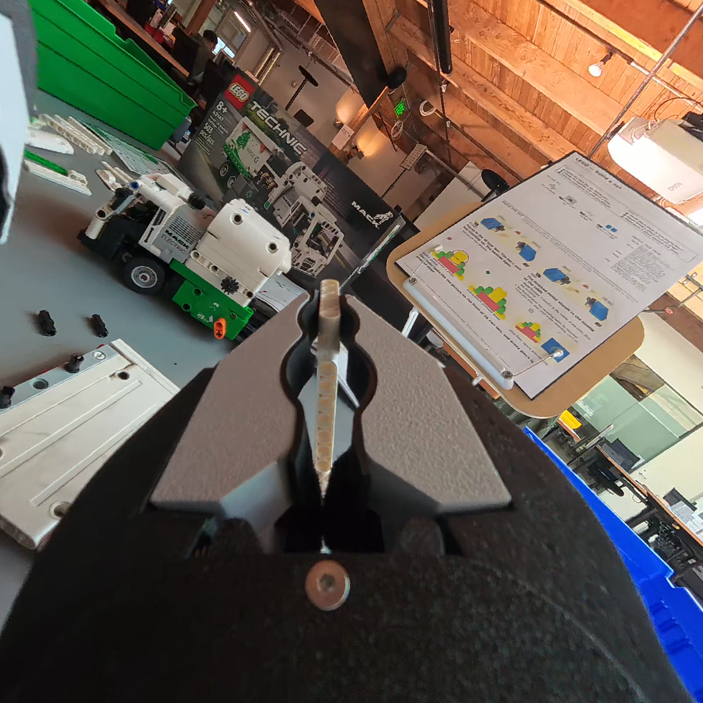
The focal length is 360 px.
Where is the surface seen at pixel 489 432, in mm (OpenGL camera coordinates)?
(29, -17, -80)

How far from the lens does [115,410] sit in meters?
0.169

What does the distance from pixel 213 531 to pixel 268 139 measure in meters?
0.616

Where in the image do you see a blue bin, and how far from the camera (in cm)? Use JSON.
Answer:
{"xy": [671, 604], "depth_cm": 40.2}

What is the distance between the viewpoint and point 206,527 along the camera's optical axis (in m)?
0.061

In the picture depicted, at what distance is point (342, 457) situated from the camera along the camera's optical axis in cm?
25.5

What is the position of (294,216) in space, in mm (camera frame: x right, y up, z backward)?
(-91, 215, -557)

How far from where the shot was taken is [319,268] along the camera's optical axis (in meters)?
0.563

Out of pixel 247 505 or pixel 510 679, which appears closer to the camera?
pixel 510 679

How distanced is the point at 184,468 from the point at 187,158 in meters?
0.668

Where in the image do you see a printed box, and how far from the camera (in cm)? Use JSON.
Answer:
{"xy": [276, 167], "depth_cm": 55.0}

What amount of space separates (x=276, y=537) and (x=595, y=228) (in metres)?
0.680

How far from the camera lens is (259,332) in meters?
0.108

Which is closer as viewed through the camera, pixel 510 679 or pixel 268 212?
pixel 510 679

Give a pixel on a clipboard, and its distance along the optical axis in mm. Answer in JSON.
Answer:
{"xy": [532, 278], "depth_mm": 569}

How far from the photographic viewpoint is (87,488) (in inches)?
2.55

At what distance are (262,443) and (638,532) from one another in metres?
6.066

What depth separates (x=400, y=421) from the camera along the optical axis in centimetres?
8.1

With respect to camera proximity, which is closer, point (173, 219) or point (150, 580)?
point (150, 580)

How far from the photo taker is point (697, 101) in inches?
117.01
